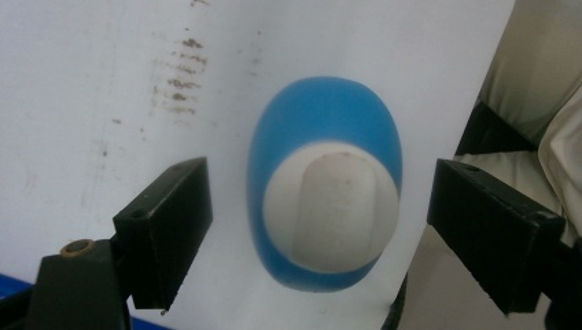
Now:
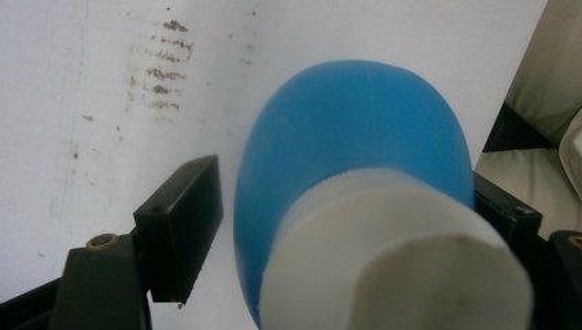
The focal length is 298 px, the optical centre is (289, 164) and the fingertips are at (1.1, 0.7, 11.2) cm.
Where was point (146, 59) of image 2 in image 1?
[167, 71]
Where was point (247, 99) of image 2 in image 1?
[253, 105]
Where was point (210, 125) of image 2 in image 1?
[221, 127]
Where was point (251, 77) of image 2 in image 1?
[256, 86]
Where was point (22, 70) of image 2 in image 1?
[63, 81]
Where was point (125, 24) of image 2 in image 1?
[150, 42]
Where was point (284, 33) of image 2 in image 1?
[285, 49]
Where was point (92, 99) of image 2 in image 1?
[121, 105]
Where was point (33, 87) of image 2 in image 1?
[71, 95]
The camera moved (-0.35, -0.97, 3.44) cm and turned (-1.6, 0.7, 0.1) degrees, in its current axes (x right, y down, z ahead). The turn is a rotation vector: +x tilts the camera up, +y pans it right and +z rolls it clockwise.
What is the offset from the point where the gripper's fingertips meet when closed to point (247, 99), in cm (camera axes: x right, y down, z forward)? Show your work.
Same point in image 1: (253, 105)
Lens distortion: small
Without the rotation = (253, 105) rotated by (1.6, -0.7, -0.1) degrees = (249, 96)
Disparity in y = 96 − 99 = -3 px, too small to triangulate
Depth ≈ 21.3 cm
Right of the camera = (x − centre x) × depth ÷ focal length = (247 − 289) × 21.3 ÷ 298 = -3.0 cm
Down from the camera = (y − centre y) × depth ÷ focal length = (99 − 164) × 21.3 ÷ 298 = -4.6 cm
Offset = (right, down, depth) − fingertips = (-3.0, -4.6, 21.3) − (1.1, 0.7, 11.2) = (-4.1, -5.3, 10.1) cm
Between the fingers? no
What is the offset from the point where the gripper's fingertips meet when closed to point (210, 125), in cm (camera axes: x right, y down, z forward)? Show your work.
Same point in image 1: (221, 127)
Lens distortion: small
Without the rotation = (221, 127) rotated by (1.6, -0.7, -0.1) degrees = (217, 119)
Disparity in x = 217 − 210 = 7 px, too small to triangulate
Depth ≈ 21.8 cm
Right of the camera = (x − centre x) × depth ÷ focal length = (210 − 289) × 21.8 ÷ 298 = -5.8 cm
Down from the camera = (y − centre y) × depth ÷ focal length = (125 − 164) × 21.8 ÷ 298 = -2.9 cm
Offset = (right, down, depth) − fingertips = (-5.8, -2.9, 21.8) − (1.1, 0.7, 11.2) = (-6.9, -3.6, 10.6) cm
Between the fingers? no
